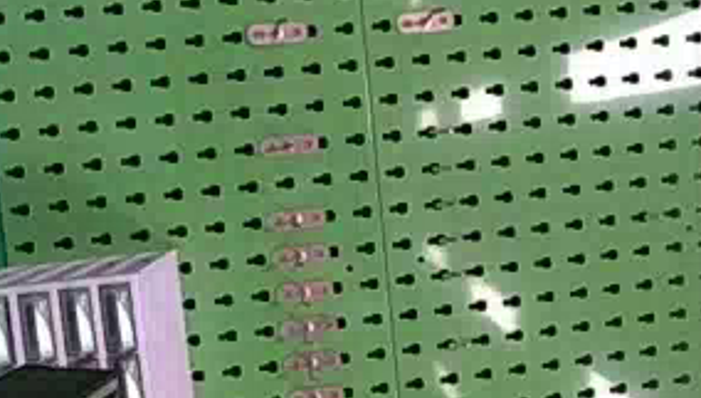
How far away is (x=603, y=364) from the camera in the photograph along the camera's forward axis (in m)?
0.770

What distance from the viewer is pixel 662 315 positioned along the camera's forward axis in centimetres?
76.7

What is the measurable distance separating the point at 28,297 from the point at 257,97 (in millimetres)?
350

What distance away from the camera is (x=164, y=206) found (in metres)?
0.722

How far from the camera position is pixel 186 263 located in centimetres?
73.9

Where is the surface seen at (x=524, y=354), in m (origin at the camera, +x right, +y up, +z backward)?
(0.250, -0.222, -0.763)

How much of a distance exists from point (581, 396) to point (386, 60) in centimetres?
56.1

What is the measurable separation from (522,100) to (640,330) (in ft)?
1.243

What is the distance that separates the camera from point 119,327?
579 millimetres

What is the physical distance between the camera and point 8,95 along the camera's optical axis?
71.5 centimetres

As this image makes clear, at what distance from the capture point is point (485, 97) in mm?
725

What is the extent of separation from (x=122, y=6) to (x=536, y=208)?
623mm

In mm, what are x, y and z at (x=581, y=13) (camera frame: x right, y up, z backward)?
(322, 258, -719)

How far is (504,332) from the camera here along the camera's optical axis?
758mm

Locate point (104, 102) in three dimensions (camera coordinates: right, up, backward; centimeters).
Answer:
(-32.1, 12.7, -70.6)

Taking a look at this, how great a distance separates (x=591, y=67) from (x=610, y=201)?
0.628 ft

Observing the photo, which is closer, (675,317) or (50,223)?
(50,223)

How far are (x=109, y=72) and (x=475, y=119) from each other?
0.491 m

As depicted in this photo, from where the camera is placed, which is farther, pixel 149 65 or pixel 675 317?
pixel 675 317

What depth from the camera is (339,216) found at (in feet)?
2.403
